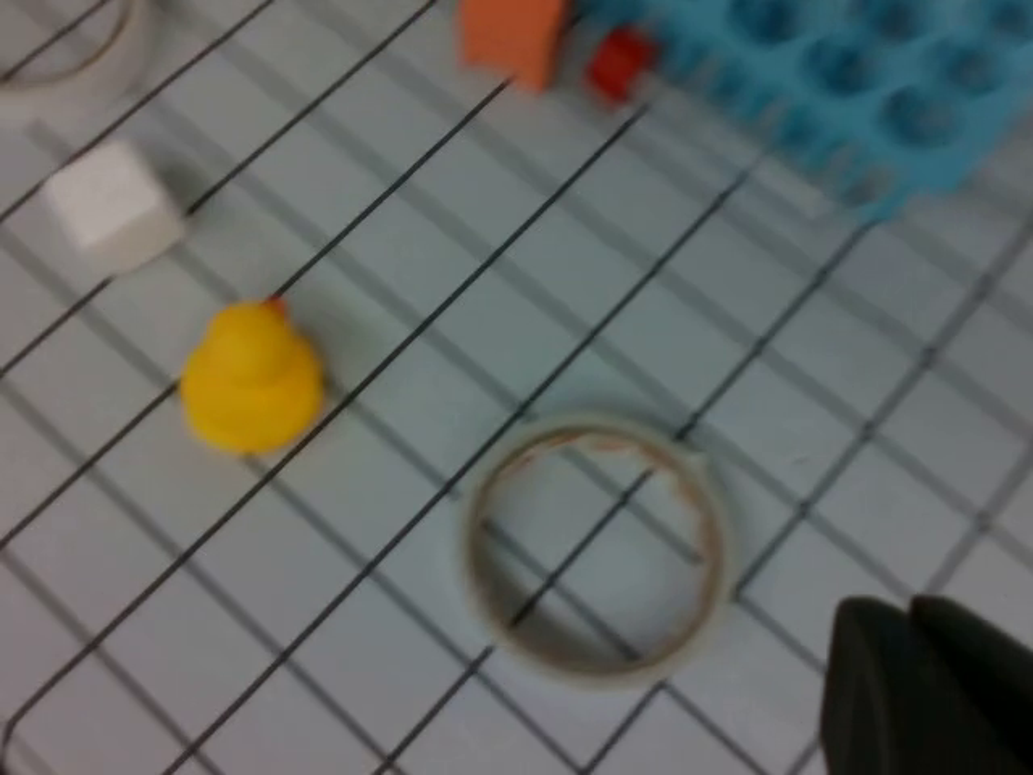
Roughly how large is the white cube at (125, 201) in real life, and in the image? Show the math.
True size ≈ 4.0 cm
Opposite edges: (67, 238), (159, 181)
Apparent size = √((159 − 67)² + (238 − 181)²) = 108 px
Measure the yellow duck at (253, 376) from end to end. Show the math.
True size ≈ 5.1 cm
Opposite edges: (187, 423), (305, 341)
Apparent size = √((305 − 187)² + (423 − 341)²) = 144 px
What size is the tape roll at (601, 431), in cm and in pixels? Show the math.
True size ≈ 9.6 cm
Opposite edges: (472, 491), (721, 611)
Apparent size = √((721 − 472)² + (611 − 491)²) = 276 px
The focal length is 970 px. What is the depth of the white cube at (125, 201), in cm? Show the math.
Distance = focal length × true size ÷ apparent size = 970 × 4.0 ÷ 108 = 35.9 cm
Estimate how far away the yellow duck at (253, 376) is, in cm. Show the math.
Distance = focal length × true size ÷ apparent size = 970 × 5.1 ÷ 144 = 34.4 cm
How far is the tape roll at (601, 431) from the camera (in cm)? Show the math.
Distance = focal length × true size ÷ apparent size = 970 × 9.6 ÷ 276 = 33.7 cm
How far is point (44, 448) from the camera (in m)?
0.364
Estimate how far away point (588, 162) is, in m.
0.422
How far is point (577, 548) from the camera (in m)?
0.354
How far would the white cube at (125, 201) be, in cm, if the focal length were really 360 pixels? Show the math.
Distance = focal length × true size ÷ apparent size = 360 × 4.0 ÷ 108 = 13.3 cm
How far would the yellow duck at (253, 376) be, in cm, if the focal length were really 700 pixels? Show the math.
Distance = focal length × true size ÷ apparent size = 700 × 5.1 ÷ 144 = 24.8 cm
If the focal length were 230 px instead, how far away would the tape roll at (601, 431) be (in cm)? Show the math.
Distance = focal length × true size ÷ apparent size = 230 × 9.6 ÷ 276 = 8.0 cm
